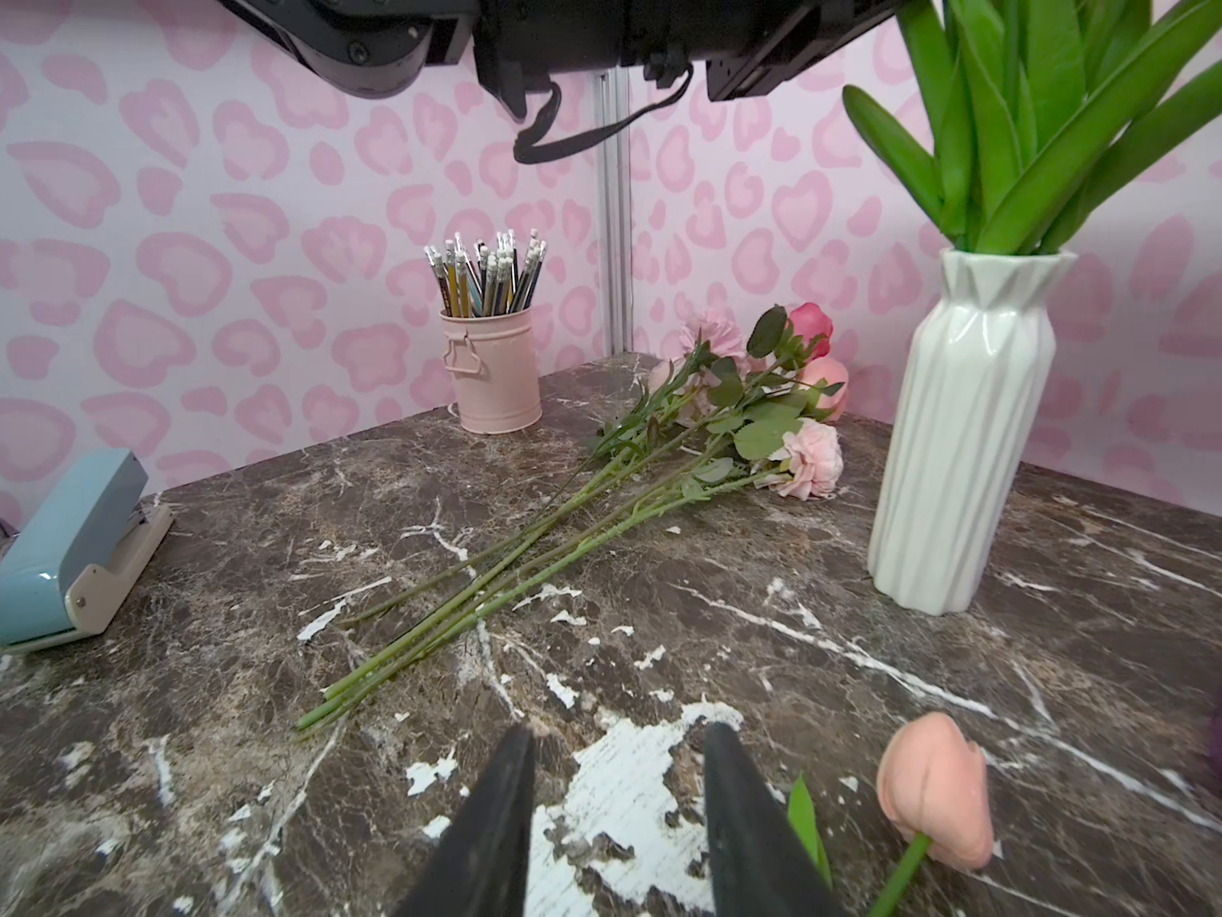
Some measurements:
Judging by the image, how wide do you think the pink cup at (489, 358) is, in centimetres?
8.5 cm

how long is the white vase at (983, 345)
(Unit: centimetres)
17.9 cm

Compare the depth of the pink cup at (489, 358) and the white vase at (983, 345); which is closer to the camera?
The white vase

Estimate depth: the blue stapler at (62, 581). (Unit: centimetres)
29.4 cm

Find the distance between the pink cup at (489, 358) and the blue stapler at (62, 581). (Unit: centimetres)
33.2 cm

